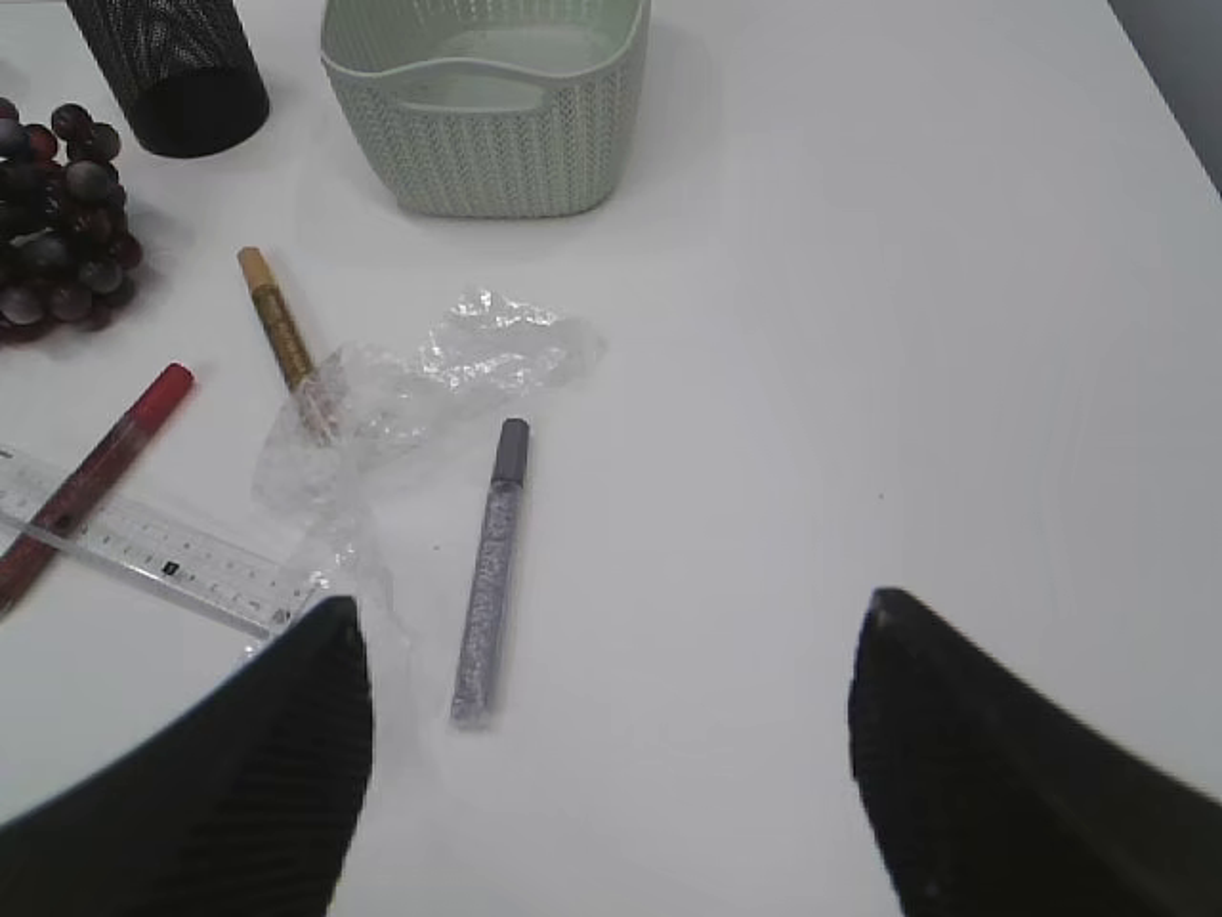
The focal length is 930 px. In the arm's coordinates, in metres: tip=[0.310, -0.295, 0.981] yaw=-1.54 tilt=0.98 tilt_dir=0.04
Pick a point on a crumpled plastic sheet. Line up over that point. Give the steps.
Crumpled plastic sheet: at (413, 390)
Spot straight below the gripper: (612, 853)
Error right in the image ≈ -0.086 m
Error up in the image ≈ 0.197 m
Image right, in the arm's axes = (cos(yaw), sin(yaw)) = (cos(-1.54), sin(-1.54)) = (0.031, -1.000)
Image up, in the arm's axes = (-sin(yaw), cos(yaw)) = (1.000, 0.031)
Move = error right * image right + error up * image up = -0.086 * (0.031, -1.000) + 0.197 * (1.000, 0.031) = (0.194, 0.092) m
Target = tip + move = (0.310, -0.295) + (0.194, 0.092) = (0.504, -0.203) m
Length of the move = sqrt(0.194^2 + 0.092^2) = 0.215 m
Lined up before the move (within 0.02 m)? 0.215 >= 0.02, so no
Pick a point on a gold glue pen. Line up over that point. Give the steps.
Gold glue pen: at (277, 316)
Spot straight below the gripper: (612, 853)
Error right in the image ≈ -0.152 m
Error up in the image ≈ 0.236 m
Image right, in the arm's axes = (cos(yaw), sin(yaw)) = (cos(-1.54), sin(-1.54)) = (0.031, -1.000)
Image up, in the arm's axes = (-sin(yaw), cos(yaw)) = (1.000, 0.031)
Move = error right * image right + error up * image up = -0.152 * (0.031, -1.000) + 0.236 * (1.000, 0.031) = (0.231, 0.159) m
Target = tip + move = (0.310, -0.295) + (0.231, 0.159) = (0.541, -0.136) m
Length of the move = sqrt(0.231^2 + 0.159^2) = 0.280 m
Lined up before the move (within 0.02 m)? 0.280 >= 0.02, so no
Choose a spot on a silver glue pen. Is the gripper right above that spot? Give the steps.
Silver glue pen: at (491, 562)
Spot straight below the gripper: (612, 853)
Error right in the image ≈ -0.044 m
Error up in the image ≈ 0.102 m
Image right, in the arm's axes = (cos(yaw), sin(yaw)) = (cos(-1.54), sin(-1.54)) = (0.031, -1.000)
Image up, in the arm's axes = (-sin(yaw), cos(yaw)) = (1.000, 0.031)
Move = error right * image right + error up * image up = -0.044 * (0.031, -1.000) + 0.102 * (1.000, 0.031) = (0.101, 0.047) m
Target = tip + move = (0.310, -0.295) + (0.101, 0.047) = (0.411, -0.248) m
Length of the move = sqrt(0.101^2 + 0.047^2) = 0.111 m
Lined up (within 0.02 m)? 0.111 >= 0.02, so no
